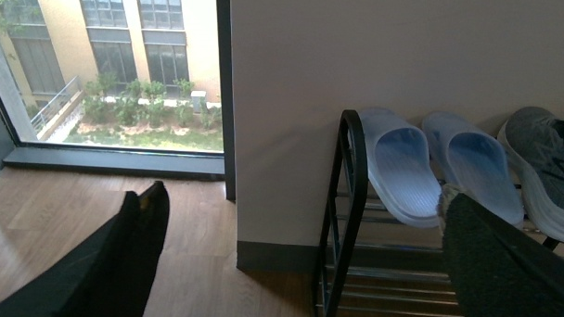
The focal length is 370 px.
Q: Along the viewing direction, how far away is the pale blue slide sandal seen at (402, 178)? No need to be exact.
A: 459 mm
Q: Is the pale blue slide sandal seen at (402, 178) found on the right side of the jaws from the camera's view?
A: yes
